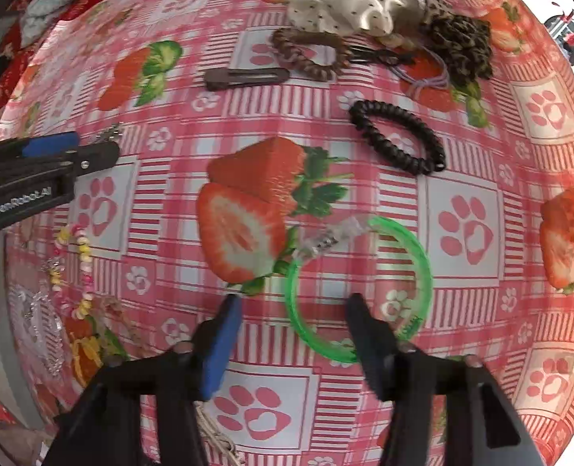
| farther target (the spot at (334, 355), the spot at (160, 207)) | the spot at (160, 207) |
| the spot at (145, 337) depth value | 13 cm |
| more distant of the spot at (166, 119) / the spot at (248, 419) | the spot at (166, 119) |
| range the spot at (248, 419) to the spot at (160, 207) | 14 cm |
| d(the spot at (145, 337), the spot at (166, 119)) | 15 cm |
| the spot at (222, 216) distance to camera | 13 cm |
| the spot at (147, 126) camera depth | 15 cm |
